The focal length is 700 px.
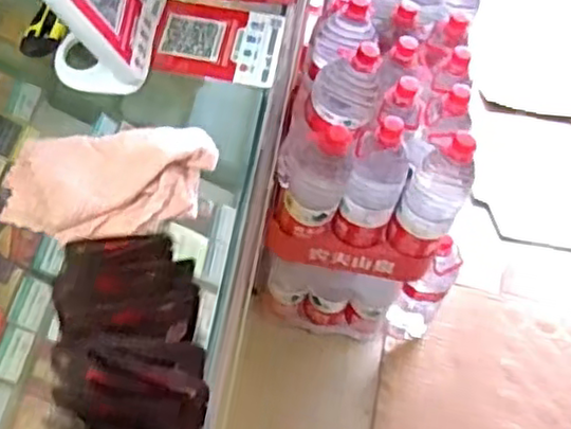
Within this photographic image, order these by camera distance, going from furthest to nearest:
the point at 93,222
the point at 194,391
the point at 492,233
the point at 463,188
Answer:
the point at 492,233 > the point at 463,188 > the point at 93,222 > the point at 194,391

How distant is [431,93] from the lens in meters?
1.144

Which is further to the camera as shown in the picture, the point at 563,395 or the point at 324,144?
the point at 563,395

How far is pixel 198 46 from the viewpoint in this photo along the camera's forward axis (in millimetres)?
764

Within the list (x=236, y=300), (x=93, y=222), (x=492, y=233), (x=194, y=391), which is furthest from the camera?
(x=492, y=233)

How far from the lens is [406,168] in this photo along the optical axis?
3.716 ft

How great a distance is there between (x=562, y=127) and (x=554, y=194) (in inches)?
9.50

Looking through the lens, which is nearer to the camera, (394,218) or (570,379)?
(394,218)

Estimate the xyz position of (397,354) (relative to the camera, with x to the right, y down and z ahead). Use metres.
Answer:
(0.242, 0.306, 1.640)

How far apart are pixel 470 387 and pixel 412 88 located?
2.872ft

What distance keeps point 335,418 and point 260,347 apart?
210mm

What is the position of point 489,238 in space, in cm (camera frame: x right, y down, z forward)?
(50.0, 5.6, 184.1)

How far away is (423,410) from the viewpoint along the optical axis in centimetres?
156.1

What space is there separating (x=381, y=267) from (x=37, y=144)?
0.783 metres

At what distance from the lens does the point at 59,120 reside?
90.4 cm

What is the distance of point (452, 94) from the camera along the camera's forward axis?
1.113 metres

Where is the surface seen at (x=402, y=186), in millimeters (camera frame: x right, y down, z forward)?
(183, -45, 1151)

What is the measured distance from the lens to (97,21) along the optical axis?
25.43 inches

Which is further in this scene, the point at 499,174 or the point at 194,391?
the point at 499,174

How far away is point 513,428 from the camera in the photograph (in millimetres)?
1553

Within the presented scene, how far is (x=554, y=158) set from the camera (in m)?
2.030

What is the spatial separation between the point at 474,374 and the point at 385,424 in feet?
0.933

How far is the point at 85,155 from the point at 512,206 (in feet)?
4.892
